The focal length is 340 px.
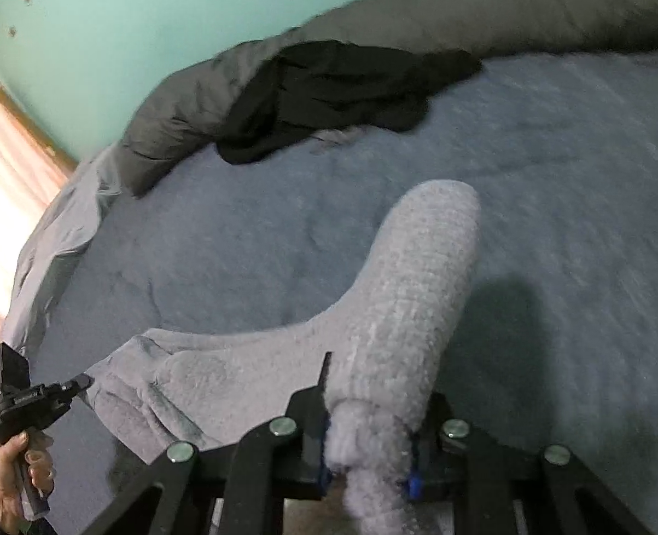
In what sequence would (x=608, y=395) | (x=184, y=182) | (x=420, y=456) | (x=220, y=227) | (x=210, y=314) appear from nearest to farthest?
(x=420, y=456)
(x=608, y=395)
(x=210, y=314)
(x=220, y=227)
(x=184, y=182)

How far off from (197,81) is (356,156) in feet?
1.868

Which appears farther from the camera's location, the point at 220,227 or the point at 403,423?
the point at 220,227

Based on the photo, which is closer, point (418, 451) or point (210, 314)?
point (418, 451)

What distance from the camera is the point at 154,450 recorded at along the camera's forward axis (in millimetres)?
238

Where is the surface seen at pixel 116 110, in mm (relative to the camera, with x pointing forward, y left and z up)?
(1060, 868, 624)

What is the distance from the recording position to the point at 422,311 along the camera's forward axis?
95mm

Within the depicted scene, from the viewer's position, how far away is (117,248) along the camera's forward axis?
81.9 cm

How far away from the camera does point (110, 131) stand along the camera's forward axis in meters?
1.138

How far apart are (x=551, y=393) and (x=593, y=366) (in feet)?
0.150

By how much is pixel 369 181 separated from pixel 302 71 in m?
0.337

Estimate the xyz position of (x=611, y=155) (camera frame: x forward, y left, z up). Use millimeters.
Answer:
(314, -363, 156)

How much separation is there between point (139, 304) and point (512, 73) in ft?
2.768

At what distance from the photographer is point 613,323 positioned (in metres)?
0.220

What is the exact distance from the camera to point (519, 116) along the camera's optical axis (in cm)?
43.1

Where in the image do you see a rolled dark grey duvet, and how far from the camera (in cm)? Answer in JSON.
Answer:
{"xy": [532, 11], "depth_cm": 43.8}

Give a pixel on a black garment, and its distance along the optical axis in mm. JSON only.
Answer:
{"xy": [324, 93], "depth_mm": 600}

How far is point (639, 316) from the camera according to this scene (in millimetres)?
208

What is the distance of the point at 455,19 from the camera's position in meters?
0.522
